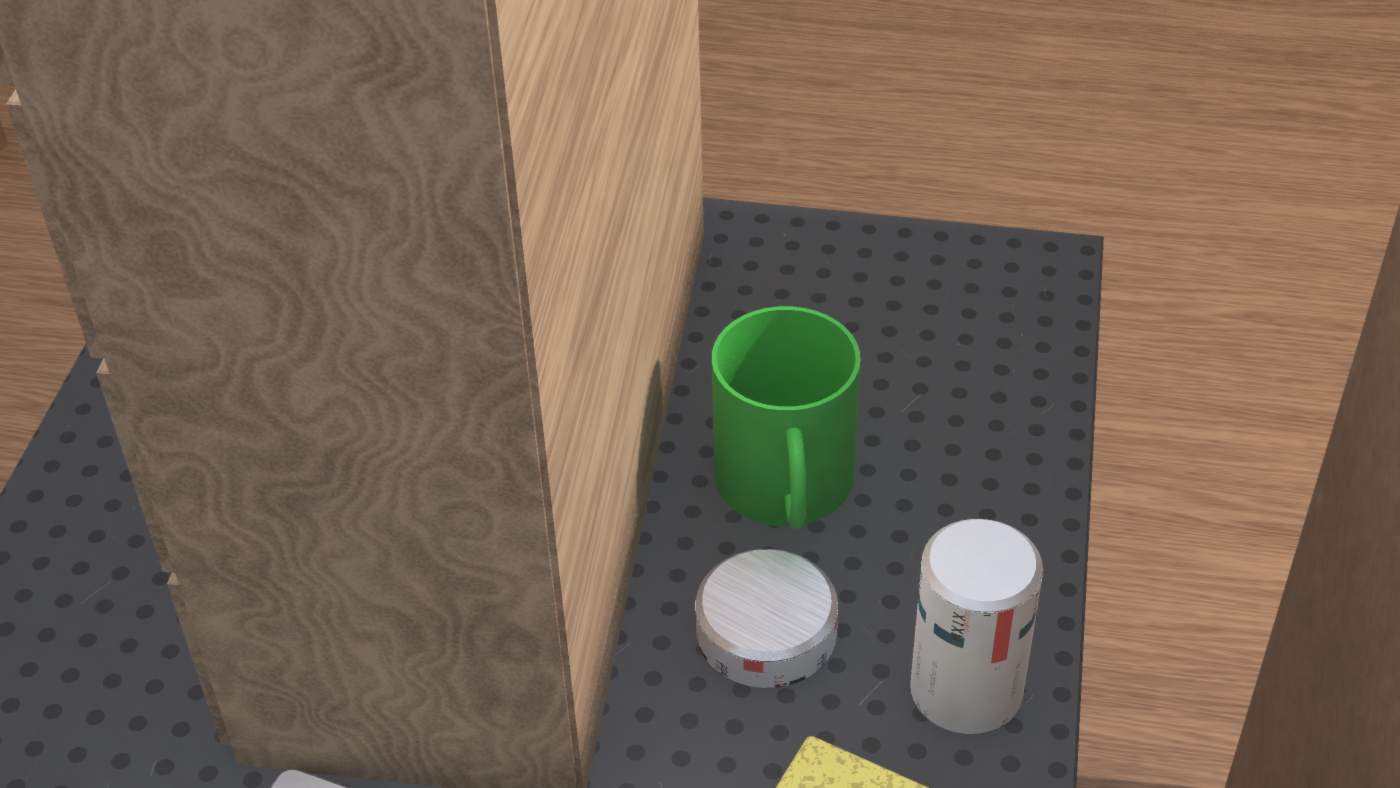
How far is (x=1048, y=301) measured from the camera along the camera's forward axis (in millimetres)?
1404

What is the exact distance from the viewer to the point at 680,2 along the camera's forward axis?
1233 mm

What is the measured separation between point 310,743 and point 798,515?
0.32m

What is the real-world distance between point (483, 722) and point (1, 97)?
78.32 inches

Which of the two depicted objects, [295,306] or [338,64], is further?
[295,306]

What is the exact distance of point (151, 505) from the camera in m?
0.99

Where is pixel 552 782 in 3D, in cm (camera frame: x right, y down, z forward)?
(-8.3, 21.8, 110.8)

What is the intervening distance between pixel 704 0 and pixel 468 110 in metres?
2.18

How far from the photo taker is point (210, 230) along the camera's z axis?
0.84m

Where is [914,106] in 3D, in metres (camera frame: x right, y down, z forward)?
(0.295, -0.395, 2.709)

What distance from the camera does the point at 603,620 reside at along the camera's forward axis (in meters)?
1.13

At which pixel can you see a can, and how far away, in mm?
(766, 618), 1164 mm

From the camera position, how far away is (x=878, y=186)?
2.59 m

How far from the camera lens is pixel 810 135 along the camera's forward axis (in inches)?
105.06

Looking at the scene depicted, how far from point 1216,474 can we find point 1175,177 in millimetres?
528

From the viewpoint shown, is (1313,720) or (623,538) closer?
(623,538)

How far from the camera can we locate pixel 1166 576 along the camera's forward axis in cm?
211.9

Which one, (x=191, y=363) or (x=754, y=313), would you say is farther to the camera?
(x=754, y=313)
